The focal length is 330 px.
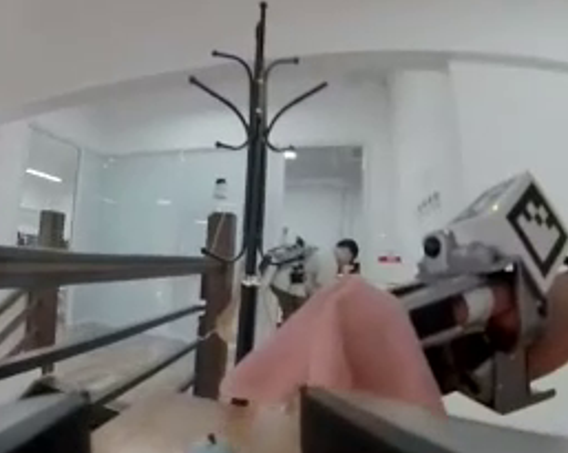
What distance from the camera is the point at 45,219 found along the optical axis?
2.012 m

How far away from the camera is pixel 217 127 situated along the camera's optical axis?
12.628 ft

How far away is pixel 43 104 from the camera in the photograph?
214.5 cm

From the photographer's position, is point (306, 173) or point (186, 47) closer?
point (186, 47)

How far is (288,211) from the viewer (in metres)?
4.104

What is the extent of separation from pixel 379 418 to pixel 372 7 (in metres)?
2.223

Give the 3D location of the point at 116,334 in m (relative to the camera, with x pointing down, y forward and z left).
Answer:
(0.309, 0.817, 0.456)

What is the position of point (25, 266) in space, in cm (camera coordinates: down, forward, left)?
(7.3, 47.6, 45.8)

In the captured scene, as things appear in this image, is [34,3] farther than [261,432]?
Yes

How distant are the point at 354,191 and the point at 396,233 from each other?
3.130 ft

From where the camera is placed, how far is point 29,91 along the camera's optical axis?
2091mm

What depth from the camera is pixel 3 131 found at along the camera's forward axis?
246.2 centimetres

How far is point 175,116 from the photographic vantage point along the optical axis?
3909mm

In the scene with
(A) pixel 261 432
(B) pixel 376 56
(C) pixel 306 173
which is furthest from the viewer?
(C) pixel 306 173

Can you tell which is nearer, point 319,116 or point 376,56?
point 376,56

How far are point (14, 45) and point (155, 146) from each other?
6.699 ft

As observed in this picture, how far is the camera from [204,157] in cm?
393.8

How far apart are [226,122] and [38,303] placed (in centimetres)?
285.0

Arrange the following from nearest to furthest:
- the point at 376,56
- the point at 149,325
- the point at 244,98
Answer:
the point at 149,325
the point at 376,56
the point at 244,98

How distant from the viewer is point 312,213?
161.07 inches

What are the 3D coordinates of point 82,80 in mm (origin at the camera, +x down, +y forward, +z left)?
(-1102, 2012, 1406)

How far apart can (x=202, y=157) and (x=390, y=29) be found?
271.3cm

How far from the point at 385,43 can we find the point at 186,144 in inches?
108.52
